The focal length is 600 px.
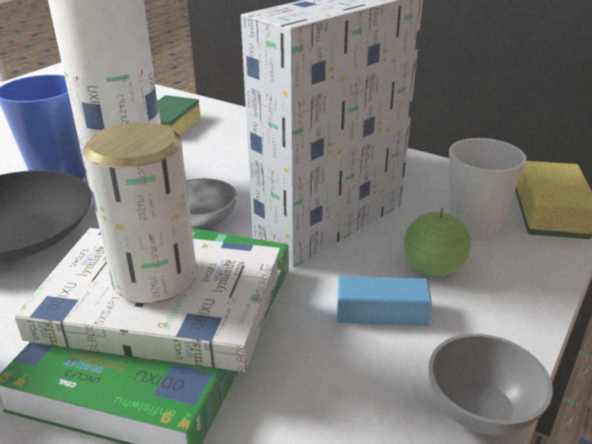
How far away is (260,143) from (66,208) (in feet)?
0.831

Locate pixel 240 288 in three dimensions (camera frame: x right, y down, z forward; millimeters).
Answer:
(-43, 52, 470)

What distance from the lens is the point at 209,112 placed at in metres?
0.911

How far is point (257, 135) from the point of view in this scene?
1.776 feet

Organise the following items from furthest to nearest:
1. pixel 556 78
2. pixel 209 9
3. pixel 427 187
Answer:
pixel 209 9 > pixel 556 78 > pixel 427 187

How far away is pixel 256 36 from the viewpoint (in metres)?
0.492

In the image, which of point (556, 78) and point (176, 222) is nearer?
point (176, 222)

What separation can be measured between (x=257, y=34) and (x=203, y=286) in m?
0.207

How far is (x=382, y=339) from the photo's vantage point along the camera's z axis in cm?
50.1

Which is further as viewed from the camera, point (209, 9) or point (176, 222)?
point (209, 9)

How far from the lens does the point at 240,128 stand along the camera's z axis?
33.85 inches

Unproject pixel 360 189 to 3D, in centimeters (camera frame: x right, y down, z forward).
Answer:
(6.5, -3.2, 60.9)

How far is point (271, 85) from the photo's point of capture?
50.1cm

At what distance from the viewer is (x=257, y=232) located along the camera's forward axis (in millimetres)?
605

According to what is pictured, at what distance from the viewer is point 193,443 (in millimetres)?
399

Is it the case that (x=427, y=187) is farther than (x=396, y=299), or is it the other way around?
(x=427, y=187)

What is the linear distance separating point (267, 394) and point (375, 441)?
0.285 ft

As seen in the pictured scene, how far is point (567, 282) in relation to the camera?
0.563 metres

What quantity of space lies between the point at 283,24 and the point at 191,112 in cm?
41.2

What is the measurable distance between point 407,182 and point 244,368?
374 millimetres

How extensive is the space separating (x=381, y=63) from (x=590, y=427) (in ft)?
3.924

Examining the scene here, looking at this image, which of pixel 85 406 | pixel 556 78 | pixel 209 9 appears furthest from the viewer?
pixel 209 9

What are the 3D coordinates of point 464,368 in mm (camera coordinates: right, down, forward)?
(128, 111, 458)
